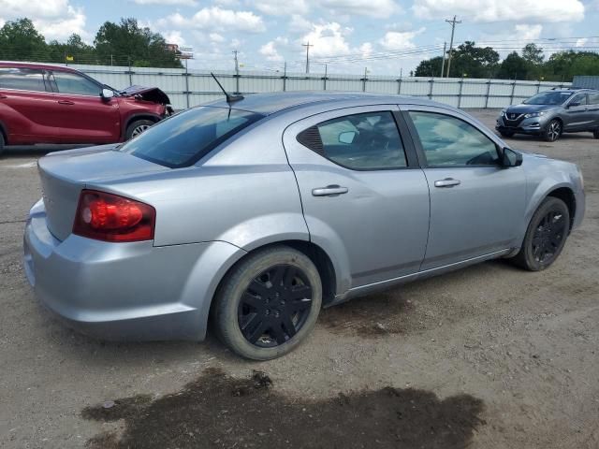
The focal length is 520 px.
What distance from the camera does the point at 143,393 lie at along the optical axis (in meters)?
2.78

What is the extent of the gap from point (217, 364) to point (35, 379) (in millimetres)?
1006

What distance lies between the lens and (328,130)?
126 inches

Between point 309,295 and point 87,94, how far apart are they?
28.8 feet

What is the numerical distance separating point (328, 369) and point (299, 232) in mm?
834

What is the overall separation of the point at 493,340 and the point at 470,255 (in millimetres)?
770

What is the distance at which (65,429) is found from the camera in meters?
2.48

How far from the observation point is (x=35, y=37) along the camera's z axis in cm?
7900

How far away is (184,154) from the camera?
3.03 meters

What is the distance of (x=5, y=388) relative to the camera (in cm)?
278

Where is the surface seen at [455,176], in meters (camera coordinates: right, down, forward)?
(1.12, -0.34, 3.69)

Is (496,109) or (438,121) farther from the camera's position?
(496,109)

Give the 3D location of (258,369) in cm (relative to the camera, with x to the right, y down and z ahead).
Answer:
(-24, 85, 304)

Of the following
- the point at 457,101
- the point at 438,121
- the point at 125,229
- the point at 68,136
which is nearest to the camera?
the point at 125,229

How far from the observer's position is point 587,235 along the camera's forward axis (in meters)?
5.91

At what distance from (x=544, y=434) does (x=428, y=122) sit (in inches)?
83.7

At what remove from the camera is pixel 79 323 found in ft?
8.53

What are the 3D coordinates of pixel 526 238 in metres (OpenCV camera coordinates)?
(1.95, 0.12, 4.43)

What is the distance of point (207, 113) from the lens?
3.60m

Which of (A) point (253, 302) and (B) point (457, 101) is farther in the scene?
(B) point (457, 101)

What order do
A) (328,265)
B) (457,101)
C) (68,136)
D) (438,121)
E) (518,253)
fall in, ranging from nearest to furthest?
1. (328,265)
2. (438,121)
3. (518,253)
4. (68,136)
5. (457,101)

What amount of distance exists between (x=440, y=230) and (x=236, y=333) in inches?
64.4

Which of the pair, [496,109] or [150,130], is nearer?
[150,130]
